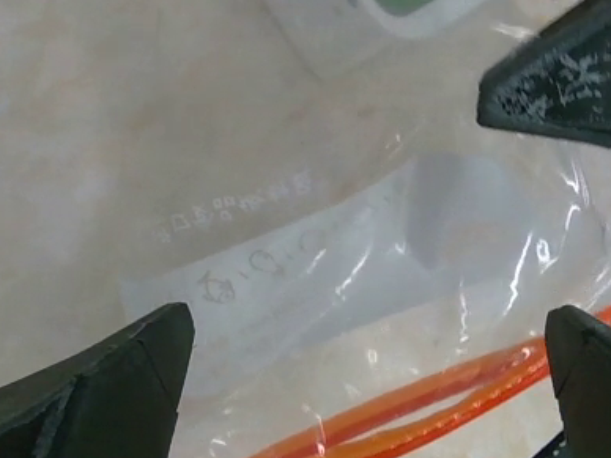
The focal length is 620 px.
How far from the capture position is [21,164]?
26.6 centimetres

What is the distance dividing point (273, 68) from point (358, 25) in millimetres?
70

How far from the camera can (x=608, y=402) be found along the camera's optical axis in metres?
0.106

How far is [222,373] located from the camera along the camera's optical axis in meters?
0.280

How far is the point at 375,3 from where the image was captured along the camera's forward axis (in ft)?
0.770

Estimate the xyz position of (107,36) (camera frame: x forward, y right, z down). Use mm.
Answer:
(285, -87, -86)

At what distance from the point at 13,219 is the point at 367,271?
0.159 m

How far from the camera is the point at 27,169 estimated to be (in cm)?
26.7

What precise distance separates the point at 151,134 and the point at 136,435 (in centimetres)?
18.9

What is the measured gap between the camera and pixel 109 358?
0.362 ft

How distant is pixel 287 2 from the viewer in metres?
0.290

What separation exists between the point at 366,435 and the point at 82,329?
13.1 cm

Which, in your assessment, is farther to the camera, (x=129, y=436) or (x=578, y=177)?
(x=578, y=177)

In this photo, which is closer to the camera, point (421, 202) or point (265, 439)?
point (265, 439)

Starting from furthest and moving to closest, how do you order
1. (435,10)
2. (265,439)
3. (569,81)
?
(265,439) → (435,10) → (569,81)

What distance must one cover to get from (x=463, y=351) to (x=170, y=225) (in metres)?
0.162

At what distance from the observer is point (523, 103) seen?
149mm

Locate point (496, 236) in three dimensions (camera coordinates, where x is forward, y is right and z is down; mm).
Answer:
(334, 106, 4)

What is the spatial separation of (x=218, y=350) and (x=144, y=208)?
0.233 ft

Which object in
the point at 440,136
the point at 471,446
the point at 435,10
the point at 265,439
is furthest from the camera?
the point at 440,136

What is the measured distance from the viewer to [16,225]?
0.860 feet

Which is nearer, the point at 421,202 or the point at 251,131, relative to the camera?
the point at 251,131

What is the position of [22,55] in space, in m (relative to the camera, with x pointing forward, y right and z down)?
(0.272, -0.119, -0.073)
